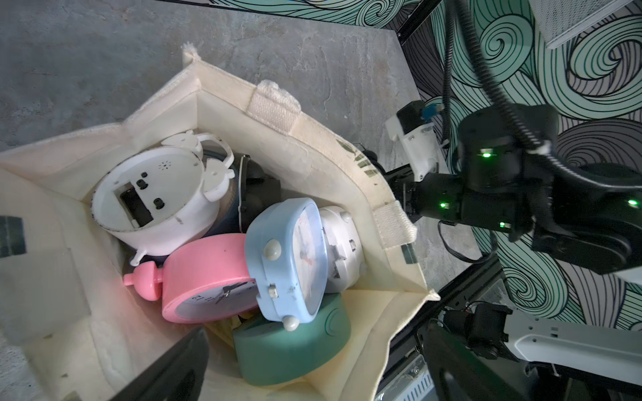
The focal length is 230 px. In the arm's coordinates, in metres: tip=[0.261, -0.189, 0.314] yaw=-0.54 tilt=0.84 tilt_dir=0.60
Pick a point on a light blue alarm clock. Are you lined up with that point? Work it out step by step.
Light blue alarm clock: at (286, 254)
Spot straight below the gripper: (267, 304)
Gap right in the picture ≈ 0.006 m
Gap up in the picture ≈ 0.035 m
Picture right, in the arm's axes = (cos(yaw), sin(yaw)) = (cos(-0.54), sin(-0.54)) = (0.858, -0.514)
Picture up, in the arm's axes = (-sin(yaw), cos(yaw)) = (0.514, 0.858)
Move = gap right × picture right + gap up × picture up = 0.006 × (0.858, -0.514) + 0.035 × (0.514, 0.858) = (0.023, 0.027) m
Target = tip + move = (0.261, -0.189) + (0.023, 0.027) = (0.284, -0.162) m
Distance to move = √(0.023² + 0.027²) = 0.035 m
Lined up (within 0.02 m)? 0.035 ≥ 0.02, so no
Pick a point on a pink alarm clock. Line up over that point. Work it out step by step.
Pink alarm clock: at (204, 283)
Spot straight below the gripper: (267, 304)
Gap right in the picture ≈ -0.047 m
Gap up in the picture ≈ 0.016 m
Picture right, in the arm's axes = (cos(yaw), sin(yaw)) = (cos(-0.54), sin(-0.54)) = (0.858, -0.514)
Picture up, in the arm's axes = (-sin(yaw), cos(yaw)) = (0.514, 0.858)
Move = gap right × picture right + gap up × picture up = -0.047 × (0.858, -0.514) + 0.016 × (0.514, 0.858) = (-0.032, 0.038) m
Target = tip + move = (0.261, -0.189) + (-0.032, 0.038) = (0.229, -0.151) m
Distance to move = √((-0.032)² + 0.038²) = 0.050 m
Already lined up (within 0.02 m)? 0.050 ≥ 0.02, so no
